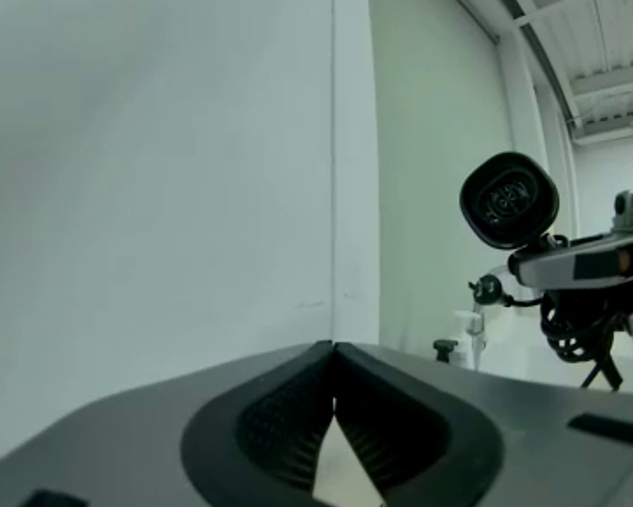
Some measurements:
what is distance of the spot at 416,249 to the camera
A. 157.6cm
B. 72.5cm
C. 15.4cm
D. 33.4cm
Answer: B
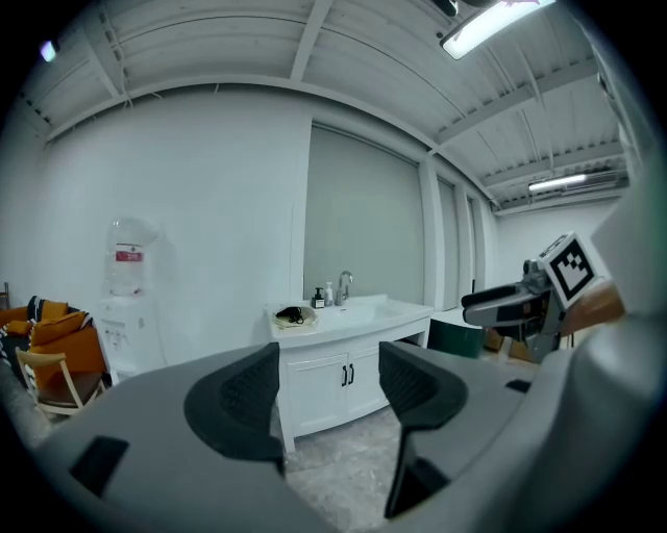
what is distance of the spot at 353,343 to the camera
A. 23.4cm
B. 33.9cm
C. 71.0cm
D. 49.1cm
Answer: C
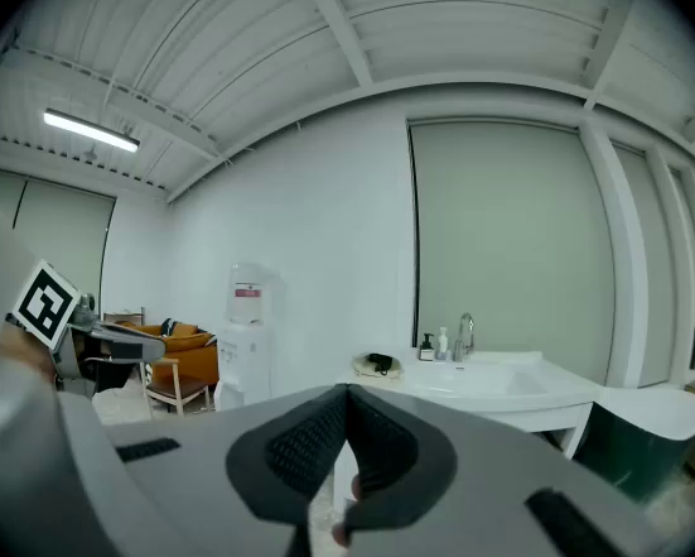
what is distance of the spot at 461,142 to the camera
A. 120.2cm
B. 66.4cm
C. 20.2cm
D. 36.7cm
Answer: A
